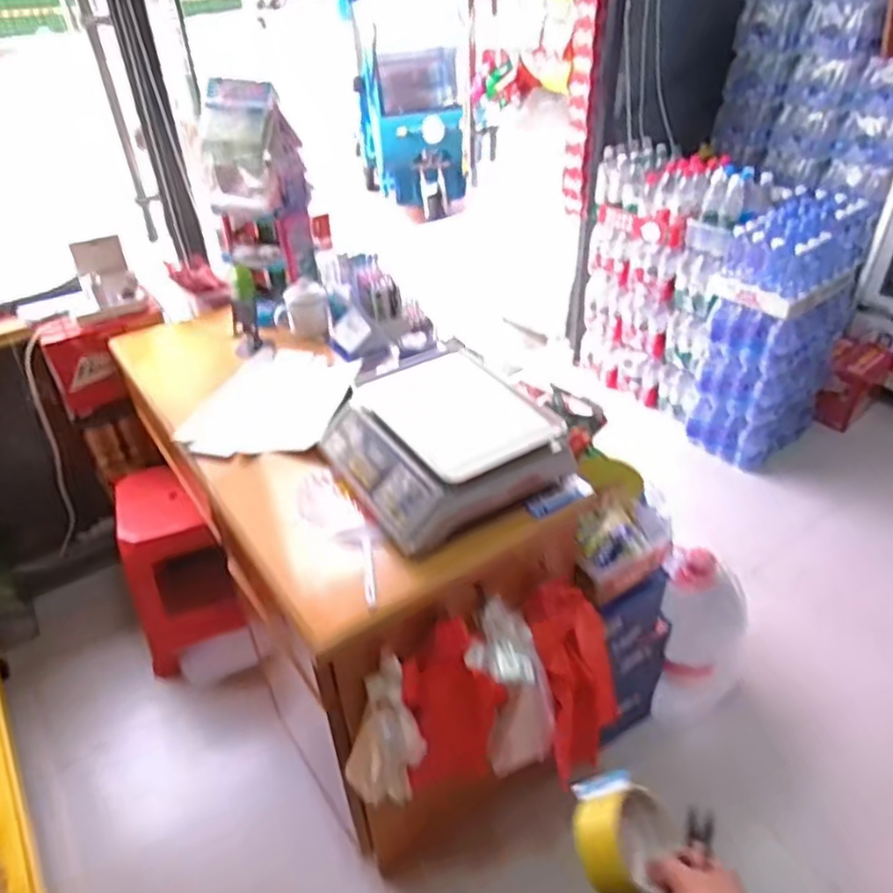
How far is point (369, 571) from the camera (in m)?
0.986
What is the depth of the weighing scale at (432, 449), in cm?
114.5
